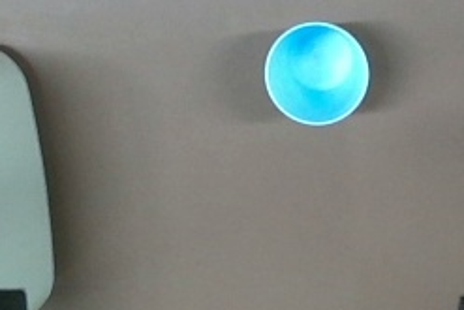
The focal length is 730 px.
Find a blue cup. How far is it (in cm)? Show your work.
Pixel: (318, 72)
Opposite edges: (265, 74), (369, 74)
Size in the image = 369 − 265 = 104 px
True size ≈ 8.2 cm
Depth = focal length × true size / size in the image = 730 × 8.2 / 104 = 57.6 cm
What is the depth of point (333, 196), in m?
0.639
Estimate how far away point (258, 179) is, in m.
0.643
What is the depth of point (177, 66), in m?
0.635
